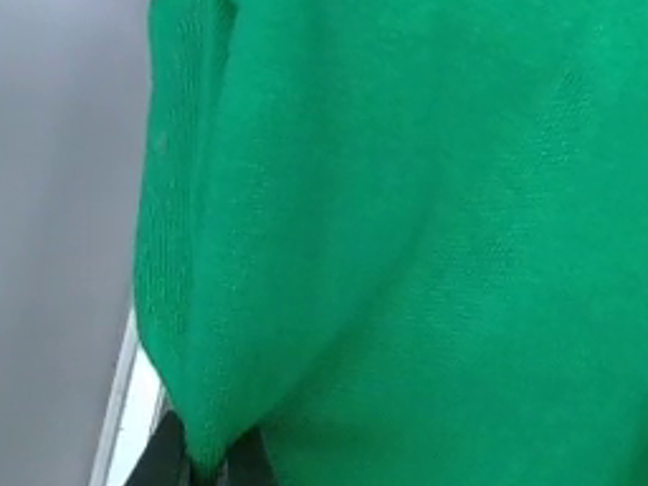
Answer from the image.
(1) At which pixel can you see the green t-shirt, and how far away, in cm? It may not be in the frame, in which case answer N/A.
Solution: (580, 272), 16 centimeters
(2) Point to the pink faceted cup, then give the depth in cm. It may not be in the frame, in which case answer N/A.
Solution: N/A
